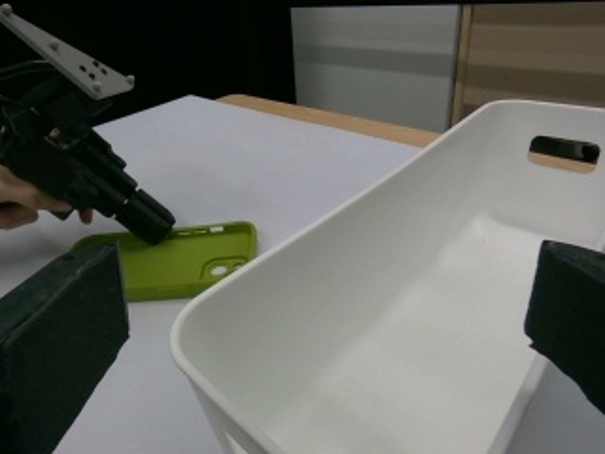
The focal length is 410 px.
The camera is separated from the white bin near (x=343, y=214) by 7.3 inches.
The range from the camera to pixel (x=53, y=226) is 15.1 inches.
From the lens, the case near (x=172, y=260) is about 12.4 inches away.
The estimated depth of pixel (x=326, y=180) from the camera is 16.2 inches.
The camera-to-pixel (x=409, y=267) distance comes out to 10.2 inches.
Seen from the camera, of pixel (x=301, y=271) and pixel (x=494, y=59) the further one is pixel (x=494, y=59).
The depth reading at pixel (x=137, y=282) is 11.7 inches.
